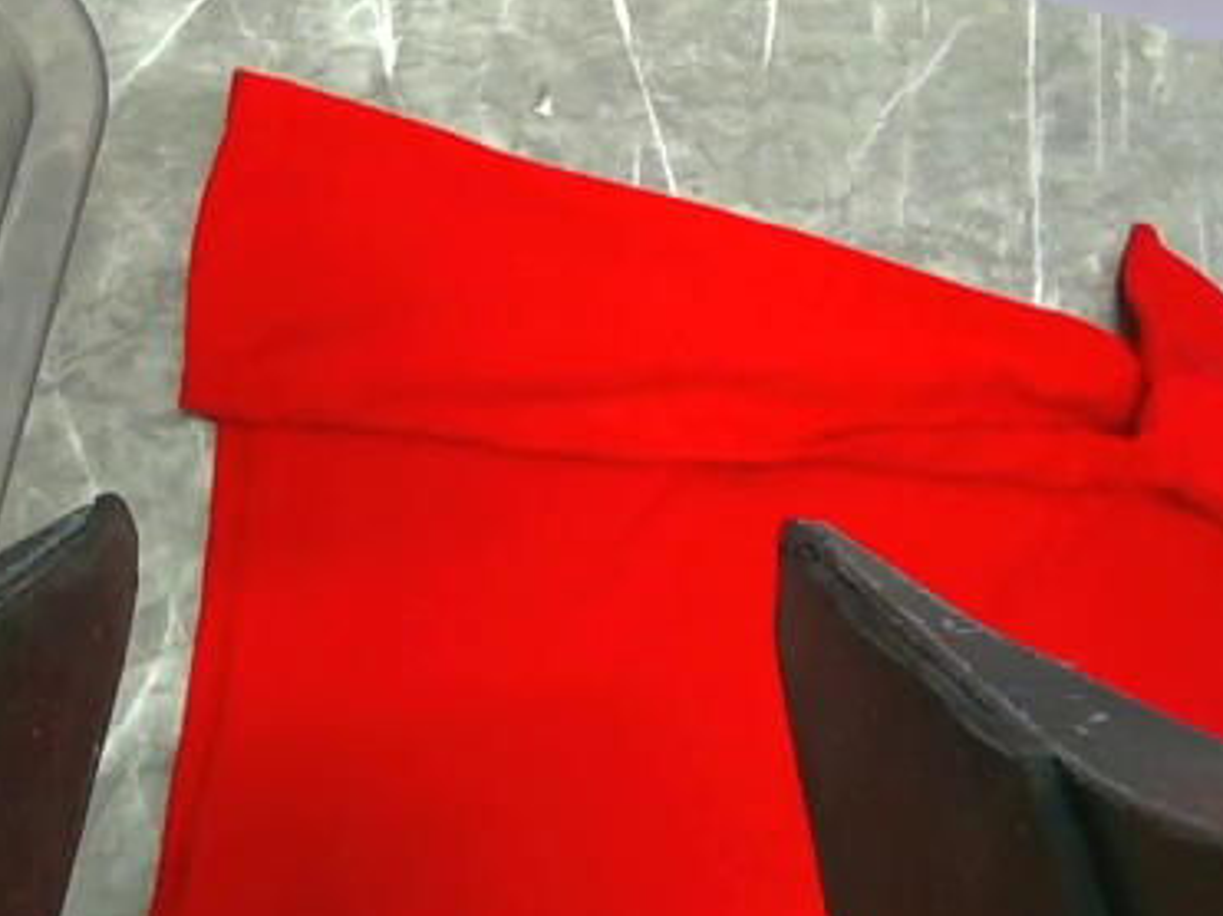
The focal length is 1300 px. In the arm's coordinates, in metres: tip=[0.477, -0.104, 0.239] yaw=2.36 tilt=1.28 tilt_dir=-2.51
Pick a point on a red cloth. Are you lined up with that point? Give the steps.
Red cloth: at (489, 911)
Where the gripper would land if it went straight down: (95, 719)
Gap right in the image ≈ 0.116 m
Gap up in the image ≈ -0.046 m
Image right, in the arm's axes = (cos(yaw), sin(yaw)) = (cos(2.36), sin(2.36)) = (-0.710, 0.704)
Image up, in the arm's axes = (-sin(yaw), cos(yaw)) = (-0.704, -0.710)
Move = gap right * image right + gap up * image up = 0.116 * (-0.710, 0.704) + (-0.046) * (-0.704, -0.710) = (-0.050, 0.114) m
Goal = tip + move = (0.477, -0.104) + (-0.050, 0.114) = (0.427, 0.010) m
Length of the move = sqrt((-0.050)^2 + 0.114^2) = 0.124 m
Lined up (within 0.02 m)? 0.124 >= 0.02, so no
